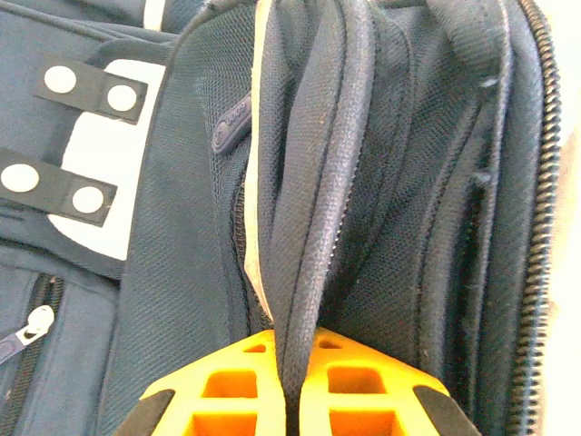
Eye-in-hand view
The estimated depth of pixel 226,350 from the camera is 0.079 m.
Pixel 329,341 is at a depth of 0.081 m.
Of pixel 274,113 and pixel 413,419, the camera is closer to pixel 413,419.
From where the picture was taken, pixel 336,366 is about 0.071 m away.
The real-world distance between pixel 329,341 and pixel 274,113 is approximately 0.056 m.
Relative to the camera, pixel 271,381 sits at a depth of 0.066 m.
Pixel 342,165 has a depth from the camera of 0.067 m.
